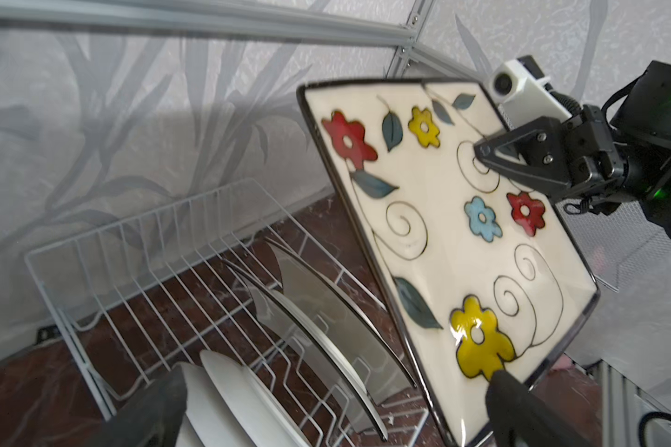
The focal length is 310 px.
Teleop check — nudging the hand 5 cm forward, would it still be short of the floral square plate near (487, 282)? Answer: Yep
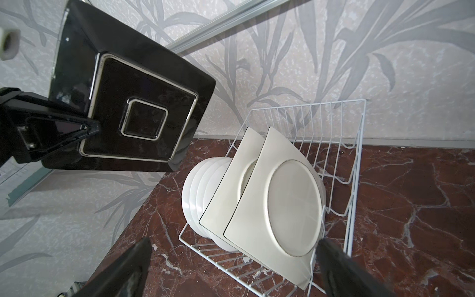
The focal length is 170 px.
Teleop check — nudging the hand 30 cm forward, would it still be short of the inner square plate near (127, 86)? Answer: Nope
